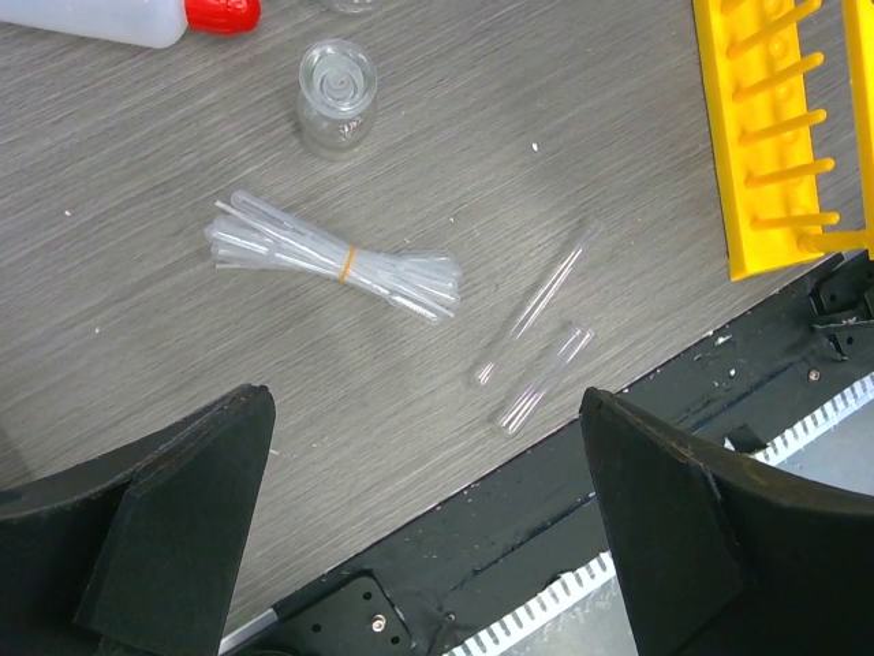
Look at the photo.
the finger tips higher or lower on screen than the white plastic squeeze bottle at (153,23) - lower
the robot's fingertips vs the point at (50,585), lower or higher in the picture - higher
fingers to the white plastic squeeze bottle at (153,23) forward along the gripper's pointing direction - 9.3 in
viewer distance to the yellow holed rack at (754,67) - 15.6 in
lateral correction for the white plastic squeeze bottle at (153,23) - left
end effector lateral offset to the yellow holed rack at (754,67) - 9.5 in to the right
